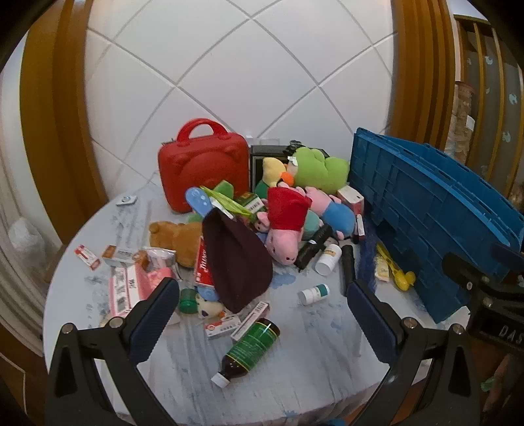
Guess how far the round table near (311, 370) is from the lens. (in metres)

0.278 m from the camera.

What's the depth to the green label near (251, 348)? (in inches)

The green label near (251, 348) sits about 11.0 in away.

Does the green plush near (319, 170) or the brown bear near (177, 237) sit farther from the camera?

The green plush, by depth.

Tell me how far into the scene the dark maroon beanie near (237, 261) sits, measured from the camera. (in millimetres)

About 380 mm from the camera.

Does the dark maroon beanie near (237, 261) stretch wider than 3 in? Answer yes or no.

Yes

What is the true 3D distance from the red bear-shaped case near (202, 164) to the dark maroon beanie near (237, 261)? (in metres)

That's roughly 0.344 m.

